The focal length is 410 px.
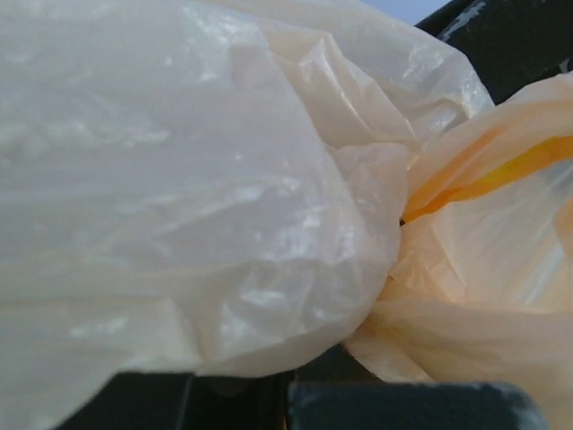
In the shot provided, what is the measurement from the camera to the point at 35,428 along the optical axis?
0.033 m

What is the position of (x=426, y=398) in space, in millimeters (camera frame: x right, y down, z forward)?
(12, 15, 33)

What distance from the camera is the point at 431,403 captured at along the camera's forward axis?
3.3cm

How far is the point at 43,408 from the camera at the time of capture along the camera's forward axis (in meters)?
0.033

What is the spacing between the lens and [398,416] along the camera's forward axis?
0.037 metres

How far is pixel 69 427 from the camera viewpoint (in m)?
0.036

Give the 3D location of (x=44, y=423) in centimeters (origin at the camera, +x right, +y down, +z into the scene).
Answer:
(-2.0, 1.7, 3.4)

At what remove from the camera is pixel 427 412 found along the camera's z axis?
0.033 m

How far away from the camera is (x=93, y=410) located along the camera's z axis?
4.0 centimetres

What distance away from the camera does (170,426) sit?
49mm

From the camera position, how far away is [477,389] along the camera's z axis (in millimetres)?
33
